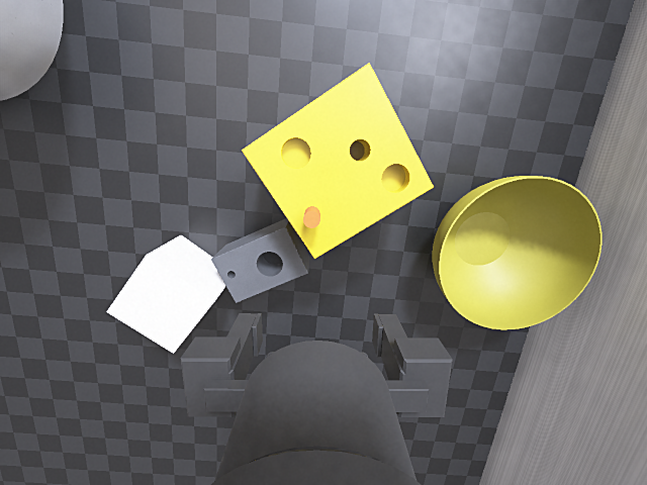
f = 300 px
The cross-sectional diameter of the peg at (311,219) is 1 centimeter.
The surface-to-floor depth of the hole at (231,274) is 1 centimeter.
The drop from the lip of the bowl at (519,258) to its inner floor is 5 centimeters.
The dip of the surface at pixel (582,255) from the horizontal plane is 83 deg.
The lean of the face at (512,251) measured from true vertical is 58 deg.
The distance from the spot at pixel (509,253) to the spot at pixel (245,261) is 23 centimeters.
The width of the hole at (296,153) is 2 centimeters.
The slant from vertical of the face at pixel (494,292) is 42 deg.
